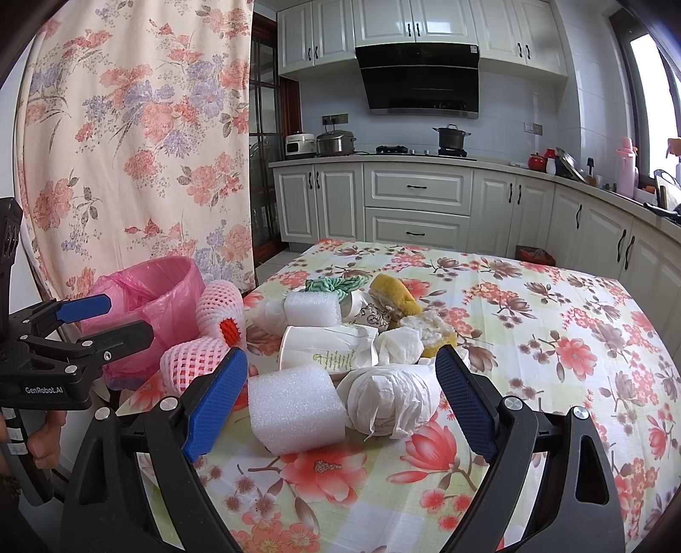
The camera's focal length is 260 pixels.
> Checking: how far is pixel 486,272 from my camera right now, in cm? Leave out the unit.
45.7
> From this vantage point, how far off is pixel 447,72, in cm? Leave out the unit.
134.4
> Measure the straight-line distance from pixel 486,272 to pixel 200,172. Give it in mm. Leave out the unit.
733
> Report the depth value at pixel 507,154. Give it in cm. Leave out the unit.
163.1
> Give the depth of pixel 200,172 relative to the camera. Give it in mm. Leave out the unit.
594
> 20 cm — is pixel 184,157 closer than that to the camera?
Nope.
